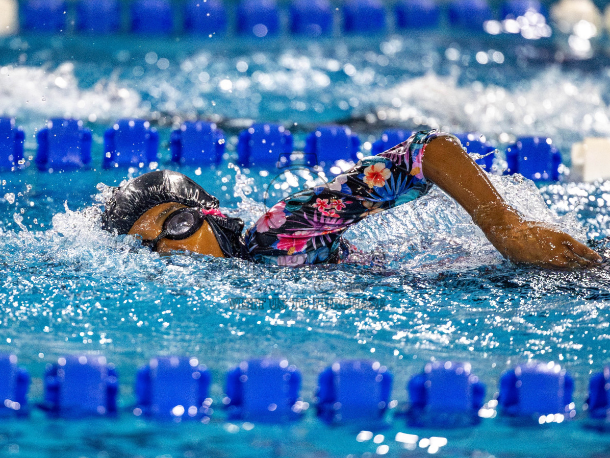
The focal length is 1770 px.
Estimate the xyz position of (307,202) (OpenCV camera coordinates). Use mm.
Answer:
(7, -86, 5754)

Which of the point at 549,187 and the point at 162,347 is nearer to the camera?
the point at 162,347

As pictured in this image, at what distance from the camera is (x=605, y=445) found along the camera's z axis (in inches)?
172

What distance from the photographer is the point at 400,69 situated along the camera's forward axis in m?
13.2

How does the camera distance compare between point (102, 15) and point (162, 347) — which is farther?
point (102, 15)

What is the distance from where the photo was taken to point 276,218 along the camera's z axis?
584cm

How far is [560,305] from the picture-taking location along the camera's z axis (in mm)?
5612

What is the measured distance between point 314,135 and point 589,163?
145cm

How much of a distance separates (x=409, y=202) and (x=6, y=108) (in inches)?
167

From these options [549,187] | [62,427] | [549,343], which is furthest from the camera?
[549,187]

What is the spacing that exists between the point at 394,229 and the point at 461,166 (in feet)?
5.25

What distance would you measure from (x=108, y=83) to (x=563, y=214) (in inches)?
184

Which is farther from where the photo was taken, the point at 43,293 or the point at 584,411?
the point at 43,293

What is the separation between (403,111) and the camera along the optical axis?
1105 cm

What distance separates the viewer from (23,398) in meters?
4.66

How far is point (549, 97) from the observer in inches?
468

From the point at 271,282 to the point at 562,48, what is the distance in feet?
30.0

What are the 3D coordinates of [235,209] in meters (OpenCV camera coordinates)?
(-0.30, -0.09, 7.68)

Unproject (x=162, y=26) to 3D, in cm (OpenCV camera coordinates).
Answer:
(-118, -167, 1469)

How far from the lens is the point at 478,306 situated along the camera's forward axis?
224 inches

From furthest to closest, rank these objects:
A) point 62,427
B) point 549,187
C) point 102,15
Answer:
point 102,15 → point 549,187 → point 62,427

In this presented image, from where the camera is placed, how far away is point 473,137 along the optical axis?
9.27 metres

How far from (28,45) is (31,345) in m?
8.70
